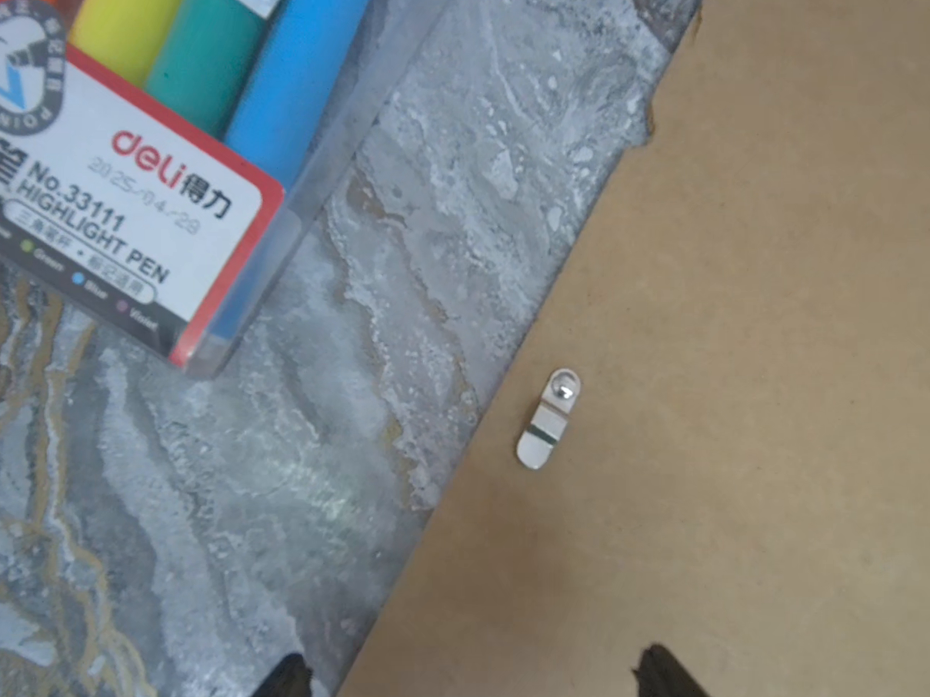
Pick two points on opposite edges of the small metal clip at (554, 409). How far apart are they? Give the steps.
Actual span ~ 2.4 cm
Edge pixels: (527, 467), (573, 371)
Span in the image = sqrt((573 - 527)**2 + (467 - 371)**2) = 106 px
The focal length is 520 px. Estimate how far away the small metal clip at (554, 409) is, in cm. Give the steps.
Depth = focal length * actual span / span in the image = 520 * 2.4 / 106 = 11.8 cm
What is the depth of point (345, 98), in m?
0.122
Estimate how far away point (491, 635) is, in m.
0.120
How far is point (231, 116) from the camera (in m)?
0.109
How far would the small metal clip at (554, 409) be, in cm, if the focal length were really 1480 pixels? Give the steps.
Depth = focal length * actual span / span in the image = 1480 * 2.4 / 106 = 33.5 cm
